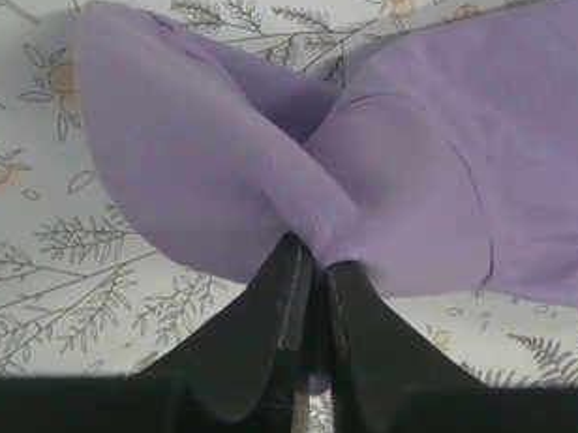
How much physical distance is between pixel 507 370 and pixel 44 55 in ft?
0.865

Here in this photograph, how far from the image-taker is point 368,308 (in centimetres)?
10.3

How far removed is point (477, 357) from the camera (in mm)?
364

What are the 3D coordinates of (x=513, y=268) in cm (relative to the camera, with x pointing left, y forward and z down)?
(-9.9, 32.4, 2.3)

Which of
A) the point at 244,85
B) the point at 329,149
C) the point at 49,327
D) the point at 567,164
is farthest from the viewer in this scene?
the point at 567,164

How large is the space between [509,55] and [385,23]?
0.175 ft

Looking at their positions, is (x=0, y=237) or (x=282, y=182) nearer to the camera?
(x=282, y=182)

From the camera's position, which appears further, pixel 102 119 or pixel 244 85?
pixel 244 85

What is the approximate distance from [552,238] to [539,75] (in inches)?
2.93

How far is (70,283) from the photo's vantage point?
289 mm

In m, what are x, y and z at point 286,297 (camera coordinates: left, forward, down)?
(0.000, 0.108, 0.012)

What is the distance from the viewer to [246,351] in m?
0.088

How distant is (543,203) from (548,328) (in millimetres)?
90

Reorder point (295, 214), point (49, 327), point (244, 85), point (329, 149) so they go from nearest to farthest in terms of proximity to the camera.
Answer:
point (295, 214) < point (329, 149) < point (244, 85) < point (49, 327)

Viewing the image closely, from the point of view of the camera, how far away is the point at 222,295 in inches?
12.24

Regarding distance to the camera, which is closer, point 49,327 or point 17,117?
point 17,117

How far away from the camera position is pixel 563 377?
1.271 ft

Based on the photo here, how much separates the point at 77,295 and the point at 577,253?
219mm

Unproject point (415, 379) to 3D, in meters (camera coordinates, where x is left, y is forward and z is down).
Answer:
(-0.014, 0.079, 0.017)

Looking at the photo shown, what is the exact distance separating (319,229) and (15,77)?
6.55 inches

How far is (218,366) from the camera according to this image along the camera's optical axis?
84 millimetres

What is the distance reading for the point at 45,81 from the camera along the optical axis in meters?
0.268

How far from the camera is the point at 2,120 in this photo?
26.6 cm
